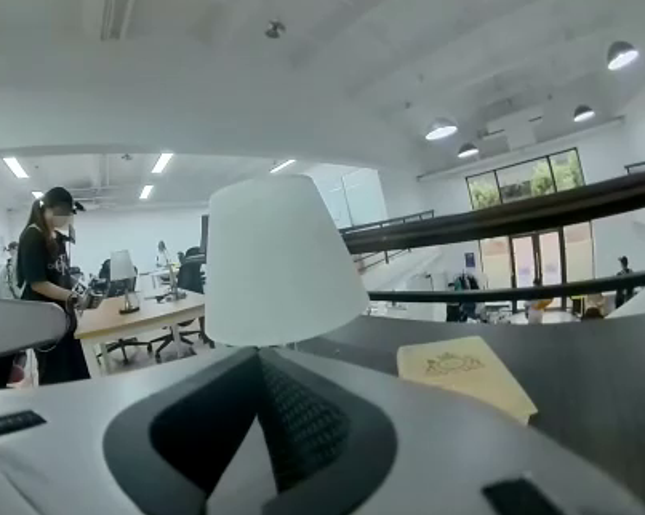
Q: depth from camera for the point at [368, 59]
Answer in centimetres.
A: 308 cm
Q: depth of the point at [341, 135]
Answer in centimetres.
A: 376 cm
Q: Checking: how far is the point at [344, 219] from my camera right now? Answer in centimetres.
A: 533 cm
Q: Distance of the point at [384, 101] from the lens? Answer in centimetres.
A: 418 cm
